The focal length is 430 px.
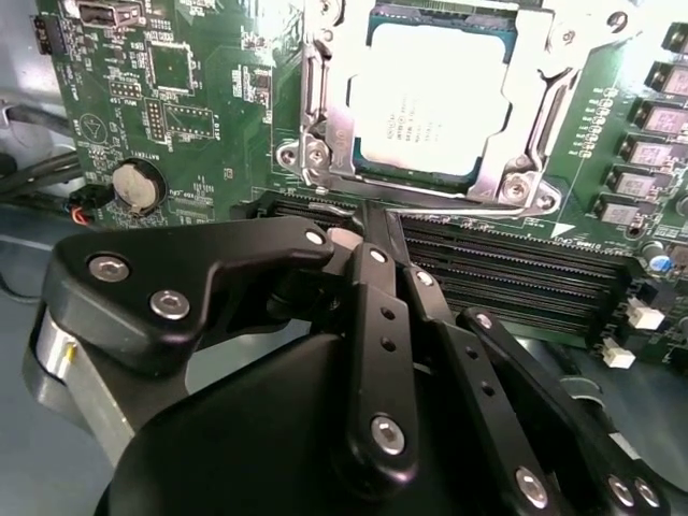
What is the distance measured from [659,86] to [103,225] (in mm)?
224

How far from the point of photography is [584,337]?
17.2 cm

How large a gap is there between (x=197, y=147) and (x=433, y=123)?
3.67 inches

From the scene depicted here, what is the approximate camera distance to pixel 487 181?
14.3 cm

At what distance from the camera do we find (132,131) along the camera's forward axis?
172mm

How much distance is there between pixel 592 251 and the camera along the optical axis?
0.155 m

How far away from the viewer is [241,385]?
0.071 meters

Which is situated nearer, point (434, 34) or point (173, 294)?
point (173, 294)

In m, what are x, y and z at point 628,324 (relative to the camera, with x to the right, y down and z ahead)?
(0.103, 0.025, 0.152)

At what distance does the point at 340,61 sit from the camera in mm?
133

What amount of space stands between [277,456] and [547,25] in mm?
128

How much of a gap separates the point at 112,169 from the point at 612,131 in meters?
0.193

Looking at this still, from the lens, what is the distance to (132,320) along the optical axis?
6.7 cm

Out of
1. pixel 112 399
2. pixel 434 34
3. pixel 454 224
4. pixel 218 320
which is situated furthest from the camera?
pixel 454 224

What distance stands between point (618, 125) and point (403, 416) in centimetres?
11.9

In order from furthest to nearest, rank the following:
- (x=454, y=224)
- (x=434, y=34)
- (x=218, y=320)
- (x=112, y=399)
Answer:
1. (x=454, y=224)
2. (x=434, y=34)
3. (x=218, y=320)
4. (x=112, y=399)

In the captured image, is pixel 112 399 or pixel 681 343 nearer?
pixel 112 399

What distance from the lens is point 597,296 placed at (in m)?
0.161

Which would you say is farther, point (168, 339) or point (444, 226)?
point (444, 226)

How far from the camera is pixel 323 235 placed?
0.118m

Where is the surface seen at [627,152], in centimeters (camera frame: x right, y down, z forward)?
(8.9, -3.2, 13.2)

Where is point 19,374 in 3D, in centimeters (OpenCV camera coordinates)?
(-11.4, 4.3, 14.9)

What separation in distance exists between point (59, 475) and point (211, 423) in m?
0.095
